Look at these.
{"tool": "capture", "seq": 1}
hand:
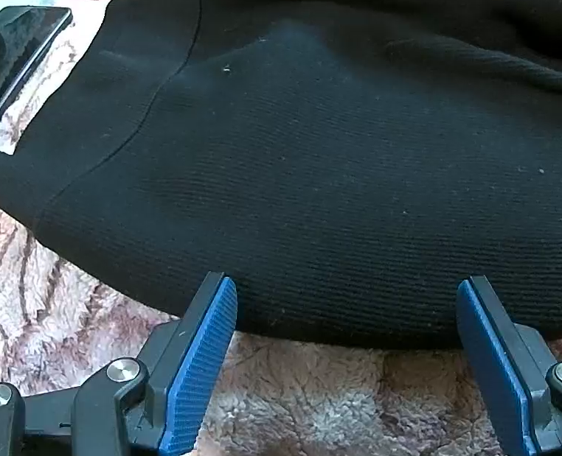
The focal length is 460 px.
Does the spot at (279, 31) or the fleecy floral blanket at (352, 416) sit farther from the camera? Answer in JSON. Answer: {"result": "spot at (279, 31)"}
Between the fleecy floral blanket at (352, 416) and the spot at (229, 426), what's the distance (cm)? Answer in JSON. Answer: {"result_cm": 4.1}
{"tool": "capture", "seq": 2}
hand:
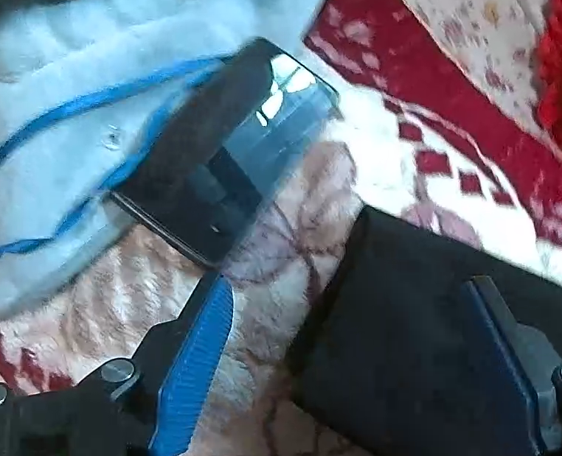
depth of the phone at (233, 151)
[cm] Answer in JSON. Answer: {"result_cm": 26.0}
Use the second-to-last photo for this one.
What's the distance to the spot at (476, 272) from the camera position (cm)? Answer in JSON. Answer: {"result_cm": 12.6}
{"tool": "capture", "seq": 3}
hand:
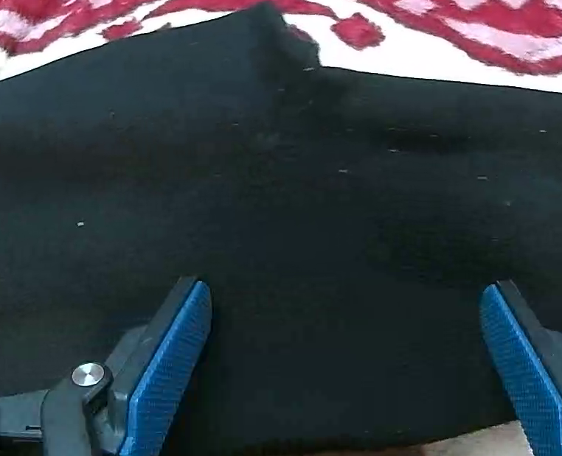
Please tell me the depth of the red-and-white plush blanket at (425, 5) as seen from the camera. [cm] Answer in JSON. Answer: {"result_cm": 18.8}
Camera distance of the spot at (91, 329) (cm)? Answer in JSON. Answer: {"result_cm": 13.3}
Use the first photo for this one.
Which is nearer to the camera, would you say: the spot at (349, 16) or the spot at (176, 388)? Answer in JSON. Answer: {"result": "spot at (176, 388)"}
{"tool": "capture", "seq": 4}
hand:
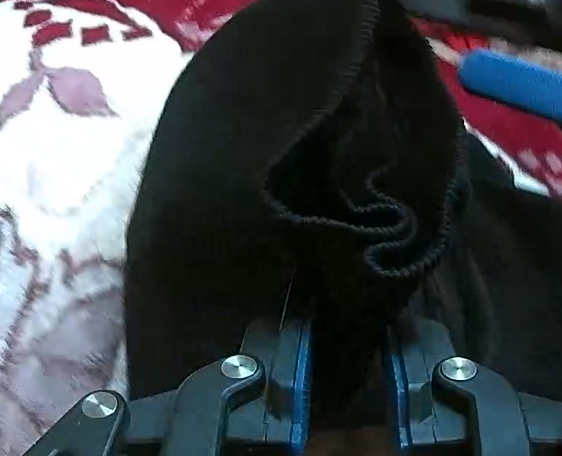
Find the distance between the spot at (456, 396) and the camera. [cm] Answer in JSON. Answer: {"result_cm": 7.2}
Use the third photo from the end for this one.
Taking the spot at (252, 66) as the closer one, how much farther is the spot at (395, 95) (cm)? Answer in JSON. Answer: {"result_cm": 5.8}
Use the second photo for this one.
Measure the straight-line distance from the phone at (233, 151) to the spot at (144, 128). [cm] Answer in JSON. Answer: {"result_cm": 5.4}
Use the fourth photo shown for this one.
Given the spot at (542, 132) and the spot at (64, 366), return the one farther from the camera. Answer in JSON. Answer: {"result": "spot at (542, 132)"}
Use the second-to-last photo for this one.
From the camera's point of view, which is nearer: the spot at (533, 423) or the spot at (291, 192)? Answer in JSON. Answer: {"result": "spot at (533, 423)"}
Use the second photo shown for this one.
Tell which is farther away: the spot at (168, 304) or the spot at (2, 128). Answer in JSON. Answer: {"result": "spot at (168, 304)"}
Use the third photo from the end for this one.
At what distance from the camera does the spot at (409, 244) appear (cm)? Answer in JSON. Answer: {"result_cm": 23.5}
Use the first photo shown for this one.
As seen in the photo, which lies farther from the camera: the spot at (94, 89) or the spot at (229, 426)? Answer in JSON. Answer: {"result": "spot at (94, 89)"}
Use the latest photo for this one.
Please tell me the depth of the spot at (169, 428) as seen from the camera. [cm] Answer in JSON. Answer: {"result_cm": 6.8}
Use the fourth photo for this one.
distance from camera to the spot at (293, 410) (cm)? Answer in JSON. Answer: {"result_cm": 7.6}
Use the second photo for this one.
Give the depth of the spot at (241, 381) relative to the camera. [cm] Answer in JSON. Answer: {"result_cm": 21.5}
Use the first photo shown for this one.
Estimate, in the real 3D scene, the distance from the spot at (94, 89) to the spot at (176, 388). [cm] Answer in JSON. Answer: {"result_cm": 17.7}
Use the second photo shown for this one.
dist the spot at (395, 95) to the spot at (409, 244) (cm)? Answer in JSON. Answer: {"result_cm": 16.3}
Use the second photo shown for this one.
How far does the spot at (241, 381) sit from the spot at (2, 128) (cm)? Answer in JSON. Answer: {"result_cm": 16.7}
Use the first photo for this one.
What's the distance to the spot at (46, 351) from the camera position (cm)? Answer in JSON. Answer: {"result_cm": 16.6}
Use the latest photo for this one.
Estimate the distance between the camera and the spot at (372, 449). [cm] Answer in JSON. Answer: {"result_cm": 18.1}
